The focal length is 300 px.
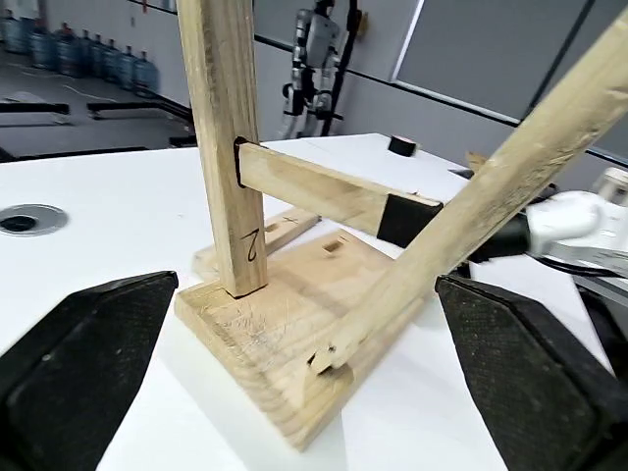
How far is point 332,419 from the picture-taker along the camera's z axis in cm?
20.7

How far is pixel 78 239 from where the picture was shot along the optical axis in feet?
0.928

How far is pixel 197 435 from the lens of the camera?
0.176 metres

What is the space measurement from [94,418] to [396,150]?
44.12 inches

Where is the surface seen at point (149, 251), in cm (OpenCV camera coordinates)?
(-16.5, -0.5, 29.8)

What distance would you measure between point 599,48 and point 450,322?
11.7cm

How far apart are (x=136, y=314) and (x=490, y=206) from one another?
0.137 metres

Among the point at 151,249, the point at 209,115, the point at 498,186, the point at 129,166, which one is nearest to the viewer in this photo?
the point at 498,186

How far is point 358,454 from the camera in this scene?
195 mm

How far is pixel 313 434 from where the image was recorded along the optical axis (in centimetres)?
18.7

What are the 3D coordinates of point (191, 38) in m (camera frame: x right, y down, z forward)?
(-0.065, -0.116, 0.159)

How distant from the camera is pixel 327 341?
0.197 metres

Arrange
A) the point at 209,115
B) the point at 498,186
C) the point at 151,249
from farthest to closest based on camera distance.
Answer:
1. the point at 151,249
2. the point at 209,115
3. the point at 498,186

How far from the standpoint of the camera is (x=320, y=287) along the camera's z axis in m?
0.286

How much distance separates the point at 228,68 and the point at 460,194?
0.145 metres

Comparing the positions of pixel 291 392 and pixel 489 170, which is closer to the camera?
pixel 489 170

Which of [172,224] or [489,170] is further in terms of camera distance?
[172,224]

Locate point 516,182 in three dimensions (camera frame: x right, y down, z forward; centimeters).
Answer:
(8.4, -3.1, 12.3)

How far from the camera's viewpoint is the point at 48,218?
0.294 m

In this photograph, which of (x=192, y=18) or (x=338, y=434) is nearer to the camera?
(x=192, y=18)

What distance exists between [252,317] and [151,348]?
15.1cm

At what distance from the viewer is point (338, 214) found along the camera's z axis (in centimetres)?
19.0

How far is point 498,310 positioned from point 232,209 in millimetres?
181
